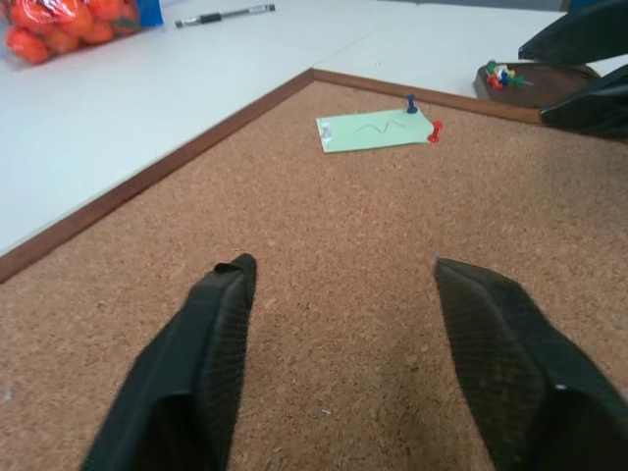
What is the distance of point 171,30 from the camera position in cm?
53.7

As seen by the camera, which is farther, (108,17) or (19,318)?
(108,17)

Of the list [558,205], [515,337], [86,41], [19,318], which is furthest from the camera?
[86,41]

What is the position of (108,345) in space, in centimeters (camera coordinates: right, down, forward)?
(-8.4, 4.4, 15.5)

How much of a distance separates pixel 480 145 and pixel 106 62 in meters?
0.441

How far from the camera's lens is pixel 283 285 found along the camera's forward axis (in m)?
0.171

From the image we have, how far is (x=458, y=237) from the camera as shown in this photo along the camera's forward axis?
18.4 centimetres

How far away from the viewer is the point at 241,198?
0.724 ft

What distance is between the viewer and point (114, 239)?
20.3cm

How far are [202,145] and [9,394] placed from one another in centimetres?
17.9

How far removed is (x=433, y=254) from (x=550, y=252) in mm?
53

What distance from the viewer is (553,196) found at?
0.657 feet

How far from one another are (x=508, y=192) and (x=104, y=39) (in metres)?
0.548

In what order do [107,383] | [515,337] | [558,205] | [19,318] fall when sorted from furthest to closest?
[558,205], [19,318], [107,383], [515,337]

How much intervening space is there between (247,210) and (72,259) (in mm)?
93

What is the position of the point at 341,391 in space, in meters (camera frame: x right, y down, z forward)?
(0.010, 0.054, 0.134)

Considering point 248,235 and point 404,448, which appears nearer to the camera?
point 404,448

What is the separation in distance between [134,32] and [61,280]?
49.3 centimetres

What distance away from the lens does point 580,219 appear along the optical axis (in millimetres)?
187

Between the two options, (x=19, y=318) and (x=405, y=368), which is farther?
(x=19, y=318)

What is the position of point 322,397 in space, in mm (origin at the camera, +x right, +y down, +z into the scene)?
(3, 55, 133)

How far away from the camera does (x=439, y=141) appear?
0.249 metres

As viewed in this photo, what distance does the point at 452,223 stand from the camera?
192mm
